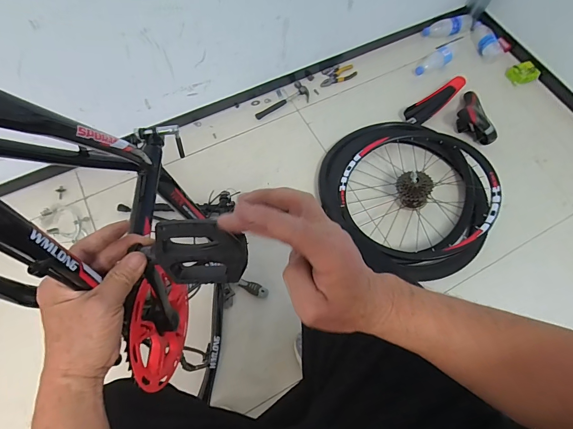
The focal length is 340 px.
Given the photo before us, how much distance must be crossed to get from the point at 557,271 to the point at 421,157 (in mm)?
544

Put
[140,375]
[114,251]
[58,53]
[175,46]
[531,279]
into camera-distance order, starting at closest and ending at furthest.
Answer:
[114,251] → [140,375] → [58,53] → [175,46] → [531,279]

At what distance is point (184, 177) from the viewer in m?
1.114

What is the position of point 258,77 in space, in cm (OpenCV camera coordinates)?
(-10.1, -48.5, 118.3)

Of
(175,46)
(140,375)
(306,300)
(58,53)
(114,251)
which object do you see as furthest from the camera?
(175,46)

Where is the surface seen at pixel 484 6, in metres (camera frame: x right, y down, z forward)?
(0.769, -0.811, 1.322)

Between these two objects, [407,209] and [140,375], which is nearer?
[140,375]

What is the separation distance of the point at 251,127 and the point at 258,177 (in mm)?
210

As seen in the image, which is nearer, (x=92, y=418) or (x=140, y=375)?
(x=92, y=418)

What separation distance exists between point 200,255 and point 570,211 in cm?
127.9

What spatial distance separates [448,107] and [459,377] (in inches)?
46.99

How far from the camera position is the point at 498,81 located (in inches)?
52.82

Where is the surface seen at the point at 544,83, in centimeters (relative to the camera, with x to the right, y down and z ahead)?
(93.9, -48.0, 124.4)

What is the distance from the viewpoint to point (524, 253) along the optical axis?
3.519 feet

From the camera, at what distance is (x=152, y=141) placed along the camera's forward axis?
540 mm

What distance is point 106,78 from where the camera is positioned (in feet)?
3.025

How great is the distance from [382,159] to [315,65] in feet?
1.494

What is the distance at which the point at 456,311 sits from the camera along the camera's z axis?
304 mm

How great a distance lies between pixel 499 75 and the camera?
1334 millimetres

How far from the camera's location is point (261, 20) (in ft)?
3.252

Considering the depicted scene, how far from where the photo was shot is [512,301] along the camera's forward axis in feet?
3.549

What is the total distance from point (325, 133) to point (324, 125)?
32 millimetres

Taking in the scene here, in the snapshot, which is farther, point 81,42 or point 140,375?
point 81,42
